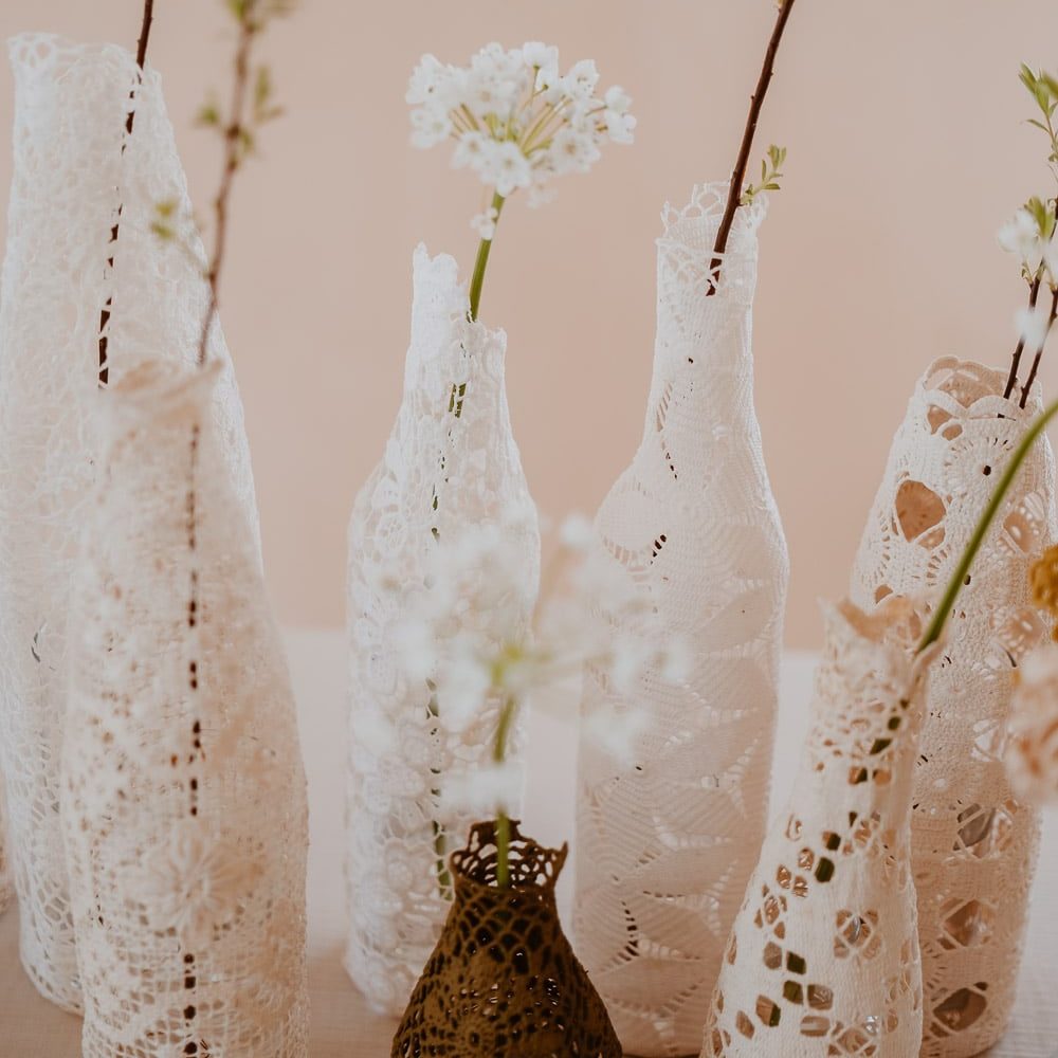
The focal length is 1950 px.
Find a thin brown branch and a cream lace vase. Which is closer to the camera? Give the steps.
Thin brown branch: at (230, 168), depth ≈ 47.9 cm
Cream lace vase: at (383, 575), depth ≈ 61.5 cm
Comparison: 47.9 < 61.5
Closer: thin brown branch
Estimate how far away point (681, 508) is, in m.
0.61
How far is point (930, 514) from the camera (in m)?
0.63
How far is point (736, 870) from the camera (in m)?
0.64
